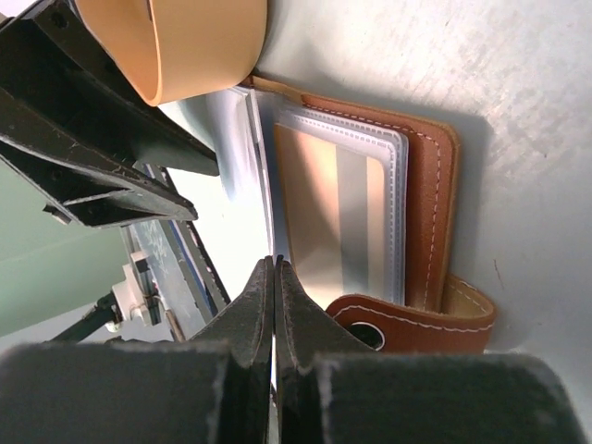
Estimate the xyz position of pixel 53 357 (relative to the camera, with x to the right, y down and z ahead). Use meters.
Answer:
(-0.020, 0.011, 0.032)

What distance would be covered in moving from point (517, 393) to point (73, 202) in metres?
0.237

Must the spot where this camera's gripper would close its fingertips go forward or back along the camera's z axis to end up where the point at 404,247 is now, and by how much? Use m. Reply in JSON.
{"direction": "back", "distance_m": 0.036}

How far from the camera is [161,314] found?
112.0cm

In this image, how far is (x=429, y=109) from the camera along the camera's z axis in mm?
97

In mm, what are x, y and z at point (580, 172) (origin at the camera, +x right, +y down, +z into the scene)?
(51, -9, 74)

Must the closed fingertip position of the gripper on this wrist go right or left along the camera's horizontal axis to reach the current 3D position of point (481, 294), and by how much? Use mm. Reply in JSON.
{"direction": "right", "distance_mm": 54}

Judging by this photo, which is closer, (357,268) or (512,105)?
(512,105)

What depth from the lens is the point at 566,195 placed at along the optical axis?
0.077 metres

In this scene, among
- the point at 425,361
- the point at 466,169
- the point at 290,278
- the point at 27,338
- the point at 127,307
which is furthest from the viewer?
the point at 27,338

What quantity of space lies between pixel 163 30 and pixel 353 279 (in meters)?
0.101

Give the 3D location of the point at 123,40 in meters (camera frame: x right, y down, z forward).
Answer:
(-0.078, -0.082, 0.176)

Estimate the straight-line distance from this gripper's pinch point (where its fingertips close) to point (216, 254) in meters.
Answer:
0.183

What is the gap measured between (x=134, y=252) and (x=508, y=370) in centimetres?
105.3

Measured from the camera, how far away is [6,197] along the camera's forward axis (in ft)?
4.529

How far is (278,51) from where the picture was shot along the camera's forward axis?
14.4 centimetres

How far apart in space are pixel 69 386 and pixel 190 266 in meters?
0.403

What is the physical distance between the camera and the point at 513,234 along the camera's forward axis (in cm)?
8.9

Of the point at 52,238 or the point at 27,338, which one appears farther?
the point at 27,338

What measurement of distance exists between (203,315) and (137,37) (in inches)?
12.64

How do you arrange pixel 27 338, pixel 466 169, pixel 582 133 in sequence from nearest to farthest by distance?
1. pixel 582 133
2. pixel 466 169
3. pixel 27 338

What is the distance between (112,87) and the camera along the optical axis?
21.0 centimetres

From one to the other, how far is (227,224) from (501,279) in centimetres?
19.9

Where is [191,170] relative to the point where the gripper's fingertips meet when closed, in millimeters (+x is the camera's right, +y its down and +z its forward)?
(-54, -47, 84)

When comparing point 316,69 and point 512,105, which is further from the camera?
point 316,69

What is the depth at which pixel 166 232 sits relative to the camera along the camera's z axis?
0.472 meters

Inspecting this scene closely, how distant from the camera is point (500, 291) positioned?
9.7 cm
